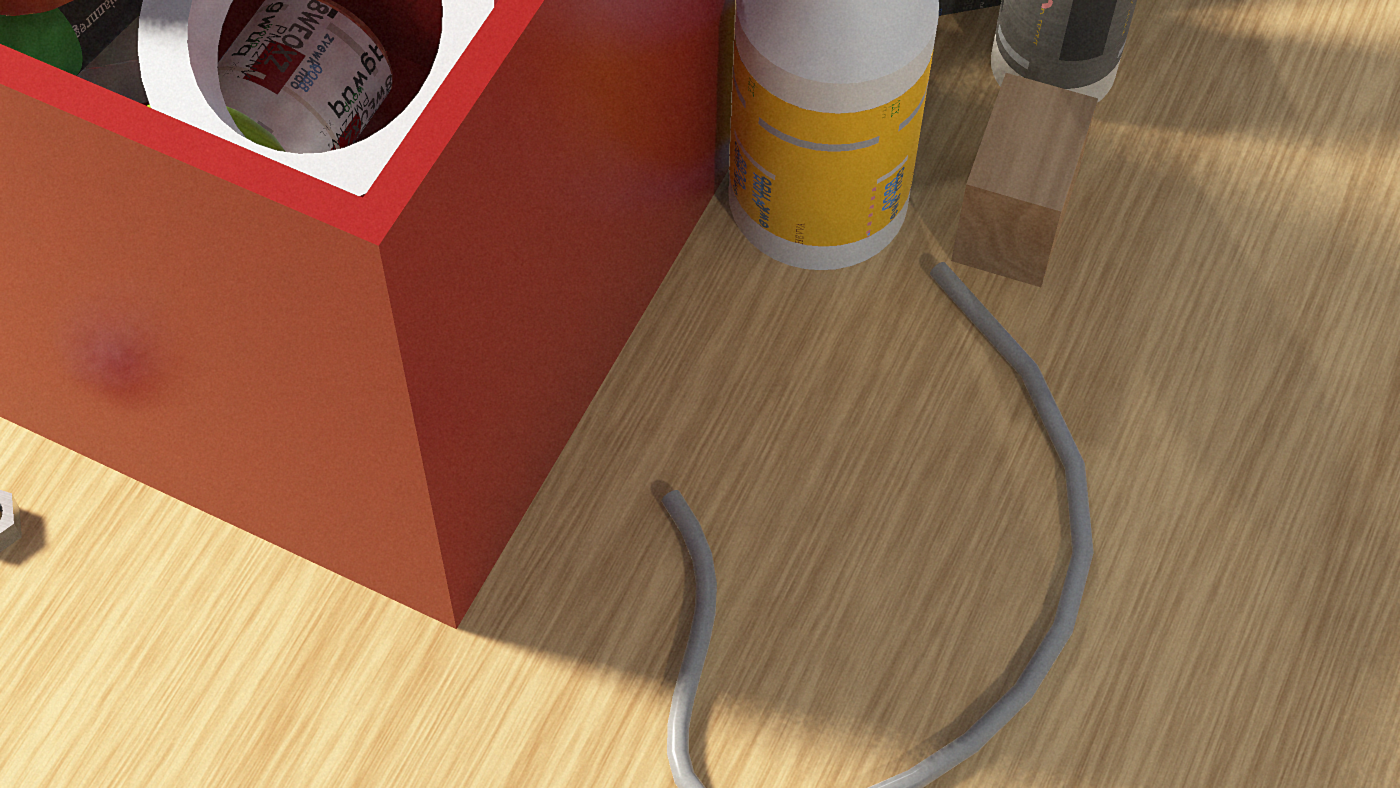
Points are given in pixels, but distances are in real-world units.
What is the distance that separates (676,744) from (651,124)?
191 millimetres

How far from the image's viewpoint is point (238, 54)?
0.760 m

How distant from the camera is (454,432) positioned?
0.631m

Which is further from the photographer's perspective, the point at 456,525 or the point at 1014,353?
the point at 1014,353

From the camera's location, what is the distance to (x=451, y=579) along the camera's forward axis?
0.686 meters

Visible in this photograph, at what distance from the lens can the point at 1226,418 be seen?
0.755 metres

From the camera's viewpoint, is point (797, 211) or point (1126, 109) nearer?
point (797, 211)

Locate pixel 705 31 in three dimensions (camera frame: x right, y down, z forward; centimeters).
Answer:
(0.2, -11.4, 70.5)

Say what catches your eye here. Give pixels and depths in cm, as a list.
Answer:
- block [1023, 179]: 74.6 cm

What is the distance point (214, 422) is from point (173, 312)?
6.1cm

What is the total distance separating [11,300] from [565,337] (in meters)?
0.165

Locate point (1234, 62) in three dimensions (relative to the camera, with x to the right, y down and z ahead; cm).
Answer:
(19.8, -12.3, 83.0)

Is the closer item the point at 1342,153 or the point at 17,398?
the point at 17,398

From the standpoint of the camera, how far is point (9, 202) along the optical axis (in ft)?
1.970

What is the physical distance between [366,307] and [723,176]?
0.270 metres

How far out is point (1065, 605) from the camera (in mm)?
713

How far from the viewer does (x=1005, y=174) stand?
2.451 ft

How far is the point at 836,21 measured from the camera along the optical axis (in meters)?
0.682
